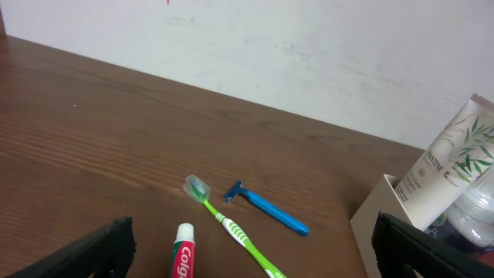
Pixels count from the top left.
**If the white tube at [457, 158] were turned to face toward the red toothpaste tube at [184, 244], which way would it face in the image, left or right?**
left

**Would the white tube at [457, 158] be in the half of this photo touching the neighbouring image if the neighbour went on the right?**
yes

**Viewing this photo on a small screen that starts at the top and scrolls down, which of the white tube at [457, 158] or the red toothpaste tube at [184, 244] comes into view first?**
the white tube

